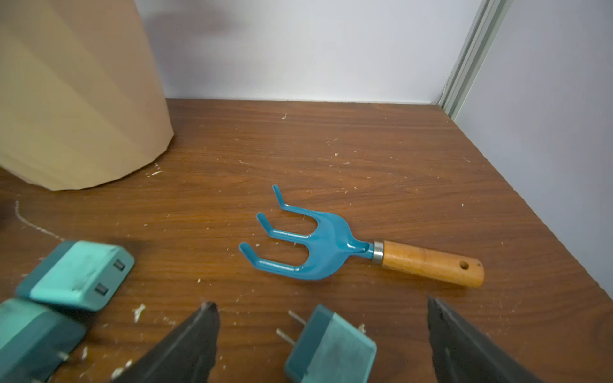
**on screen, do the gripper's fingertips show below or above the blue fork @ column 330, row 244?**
Below

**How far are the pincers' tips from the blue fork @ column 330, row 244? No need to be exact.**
Around 10 centimetres

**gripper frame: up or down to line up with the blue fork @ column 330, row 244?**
Down

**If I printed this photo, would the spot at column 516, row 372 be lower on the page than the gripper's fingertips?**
Yes

